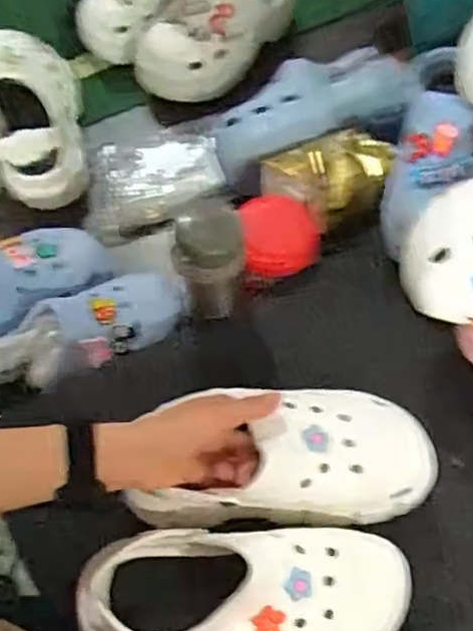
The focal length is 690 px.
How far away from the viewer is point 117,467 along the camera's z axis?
0.473 m

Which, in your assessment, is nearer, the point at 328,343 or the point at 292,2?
the point at 328,343

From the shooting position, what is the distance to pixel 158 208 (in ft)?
2.814

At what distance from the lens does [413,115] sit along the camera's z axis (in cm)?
66.7

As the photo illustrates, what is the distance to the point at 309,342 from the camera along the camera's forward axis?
2.328ft

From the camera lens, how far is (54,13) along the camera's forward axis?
104.5 centimetres

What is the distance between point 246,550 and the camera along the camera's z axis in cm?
48.6

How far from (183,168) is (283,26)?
29.8cm

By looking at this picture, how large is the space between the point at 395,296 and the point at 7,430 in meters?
0.398

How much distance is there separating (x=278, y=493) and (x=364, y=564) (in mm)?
85

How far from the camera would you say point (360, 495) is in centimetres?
53.6

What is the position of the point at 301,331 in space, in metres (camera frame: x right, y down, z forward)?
(0.067, 0.017, 0.710)

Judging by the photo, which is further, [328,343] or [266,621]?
[328,343]

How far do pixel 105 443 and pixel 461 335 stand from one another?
1.082 feet

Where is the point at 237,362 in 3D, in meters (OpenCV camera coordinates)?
(0.001, 0.049, 0.718)

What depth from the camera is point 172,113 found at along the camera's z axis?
3.065 ft

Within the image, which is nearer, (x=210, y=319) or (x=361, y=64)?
(x=210, y=319)

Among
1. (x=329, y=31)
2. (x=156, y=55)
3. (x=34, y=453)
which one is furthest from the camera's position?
(x=329, y=31)

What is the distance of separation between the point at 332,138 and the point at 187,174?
18.3 centimetres

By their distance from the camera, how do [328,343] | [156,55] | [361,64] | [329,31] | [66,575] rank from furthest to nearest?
1. [329,31]
2. [156,55]
3. [361,64]
4. [328,343]
5. [66,575]

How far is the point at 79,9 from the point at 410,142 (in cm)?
51.7

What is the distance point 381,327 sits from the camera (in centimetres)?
69.7

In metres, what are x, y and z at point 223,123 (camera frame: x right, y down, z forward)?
(-0.013, -0.222, 0.838)
